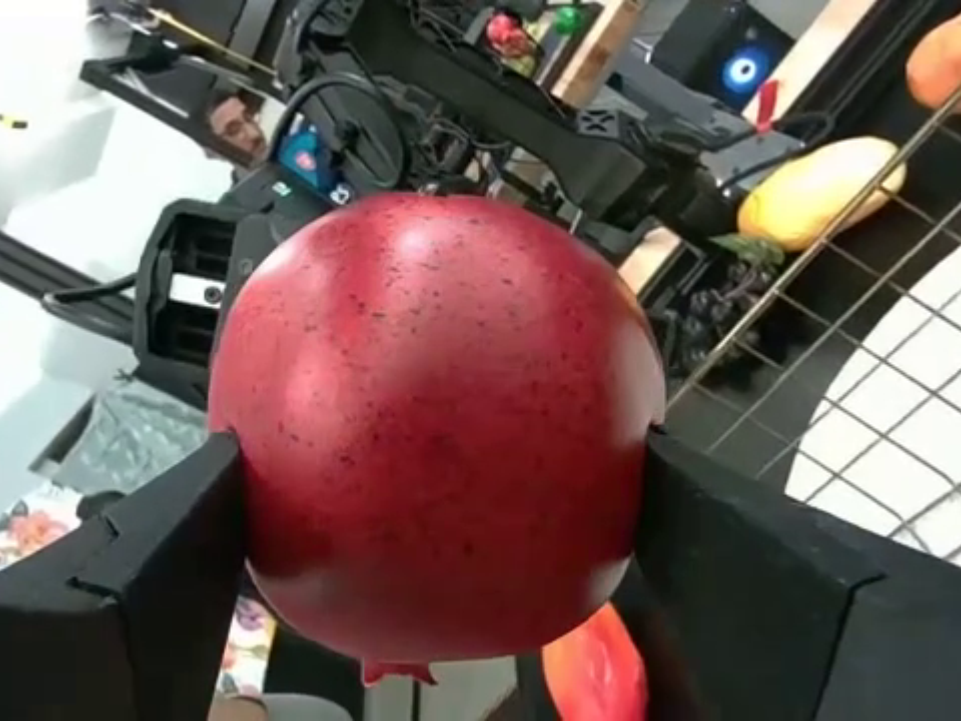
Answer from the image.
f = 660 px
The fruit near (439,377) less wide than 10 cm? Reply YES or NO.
YES

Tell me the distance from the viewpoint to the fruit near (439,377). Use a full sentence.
Seen from the camera, the fruit near (439,377) lies at a depth of 3.4 in.

